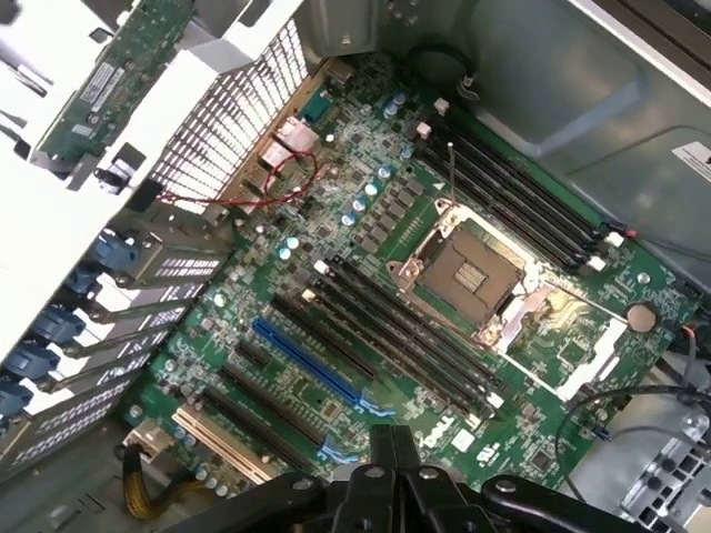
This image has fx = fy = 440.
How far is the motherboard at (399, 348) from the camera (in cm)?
31.1
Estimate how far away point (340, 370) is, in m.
0.309
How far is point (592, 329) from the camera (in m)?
0.307
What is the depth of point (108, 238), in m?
0.186
